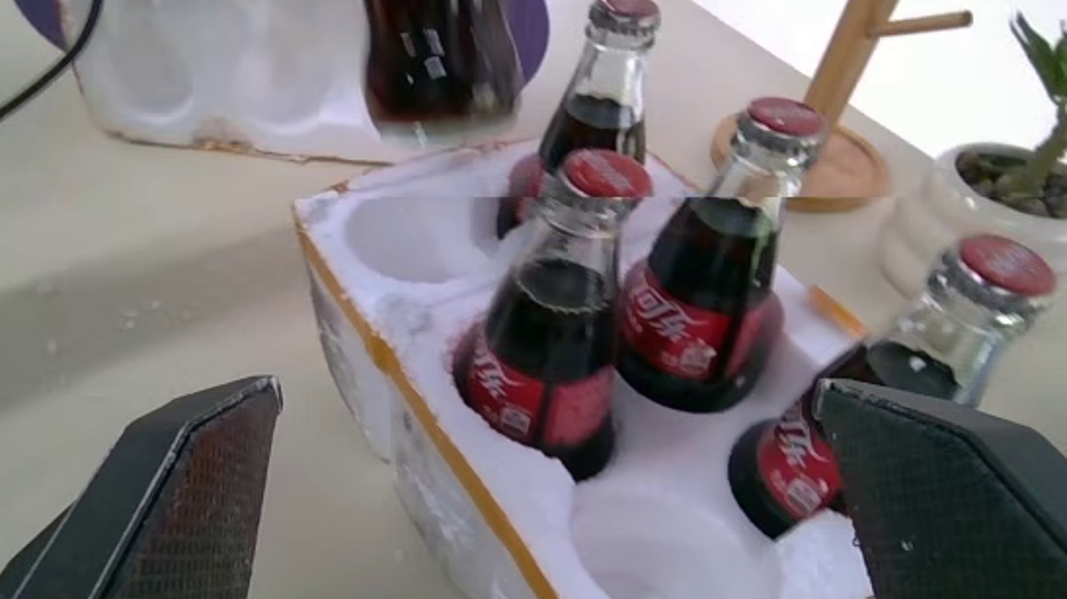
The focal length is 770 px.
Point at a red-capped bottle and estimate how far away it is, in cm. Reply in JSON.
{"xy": [701, 309], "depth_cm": 27.5}
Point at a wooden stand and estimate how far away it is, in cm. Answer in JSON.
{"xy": [847, 176], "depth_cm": 54.0}
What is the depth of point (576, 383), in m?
0.261
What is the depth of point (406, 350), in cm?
28.1
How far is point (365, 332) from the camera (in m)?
0.298
